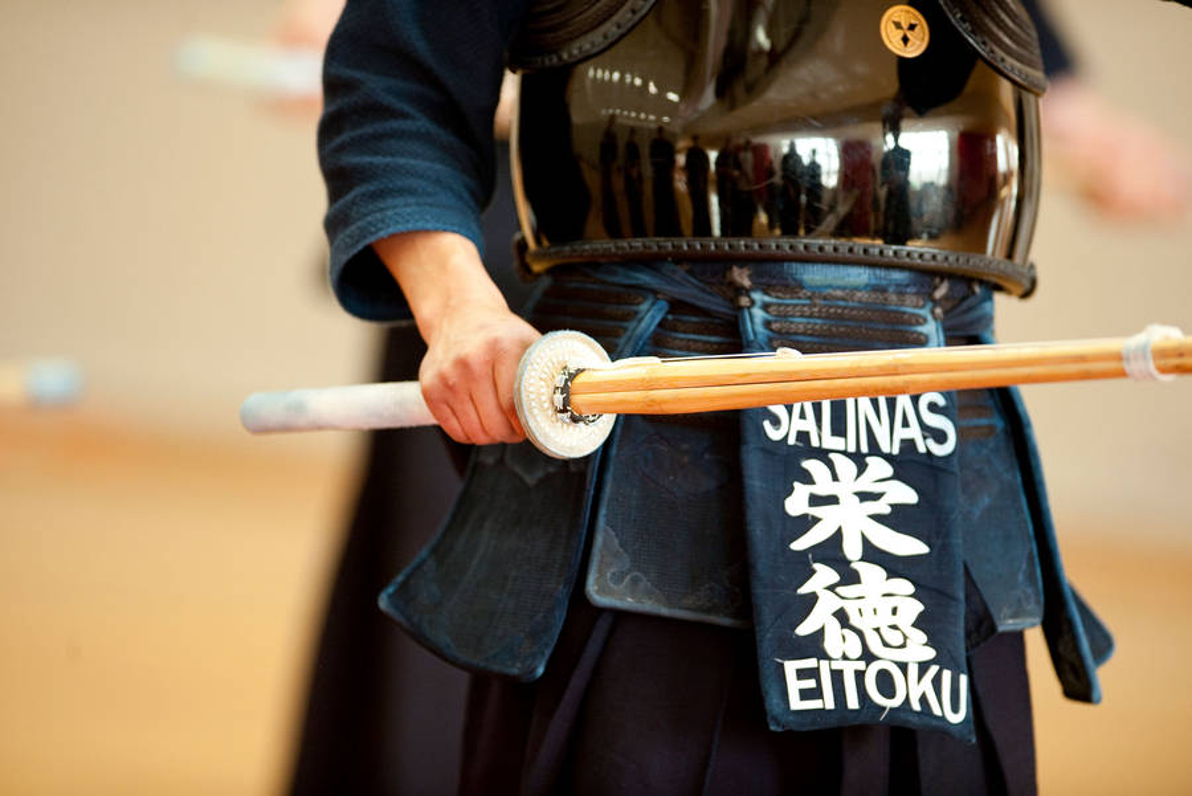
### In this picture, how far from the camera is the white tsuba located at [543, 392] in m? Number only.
1.37

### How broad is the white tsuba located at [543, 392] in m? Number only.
0.09

